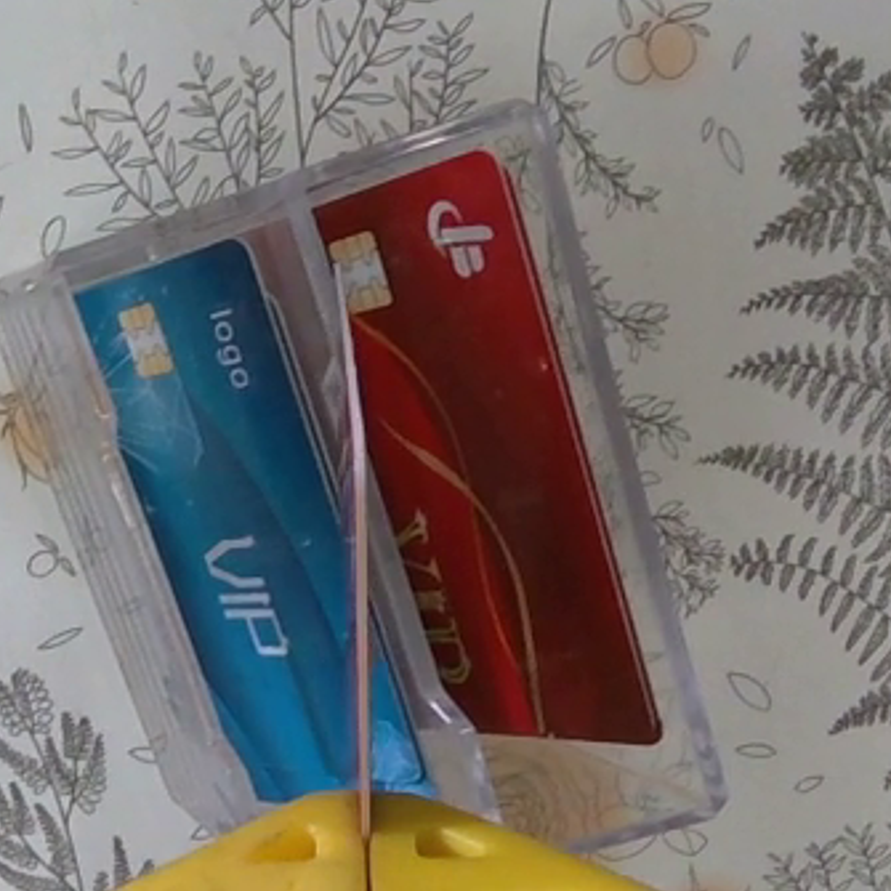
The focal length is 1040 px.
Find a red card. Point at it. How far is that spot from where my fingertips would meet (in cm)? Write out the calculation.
Where the fingertips would meet: at (366, 844), depth ≈ 9.3 cm
Red card: at (480, 456), depth ≈ 14.7 cm
Ahead = object depth - fingertip depth = 14.7 - 9.3 = 5.4 cm
Right of the fingertips ≈ 1.7 cm
Down from the fingertips ≈ -3.5 cm
Total distance = sqrt(ahead^2 + right^2 + down^2) = sqrt(5.4^2 + 1.7^2 + (-3.5)^2) = 6.7 cm
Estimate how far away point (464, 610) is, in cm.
15.6
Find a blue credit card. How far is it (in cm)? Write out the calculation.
Location: (214, 429)
Edges: (158, 555), (333, 498)
Apparent size = sqrt((333 - 158)^2 + (555 - 498)^2) = 184 px
True size ≈ 2.8 cm
Depth = focal length * true size / apparent size = 1040 * 2.8 / 184 = 15.8 cm
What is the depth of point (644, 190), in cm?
19.6
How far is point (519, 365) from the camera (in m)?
0.139
